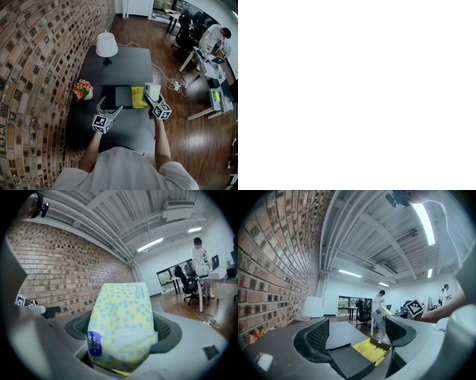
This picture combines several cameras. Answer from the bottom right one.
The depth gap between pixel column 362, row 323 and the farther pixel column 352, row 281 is 143 cm.
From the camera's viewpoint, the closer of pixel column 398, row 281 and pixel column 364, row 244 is pixel column 364, row 244.
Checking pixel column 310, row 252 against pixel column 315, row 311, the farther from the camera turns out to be pixel column 310, row 252.
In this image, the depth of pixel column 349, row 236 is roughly 156 cm.
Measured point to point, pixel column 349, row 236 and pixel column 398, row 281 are 443 cm apart.
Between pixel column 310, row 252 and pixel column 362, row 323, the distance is 294 cm.
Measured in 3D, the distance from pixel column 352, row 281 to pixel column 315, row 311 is 338 cm.
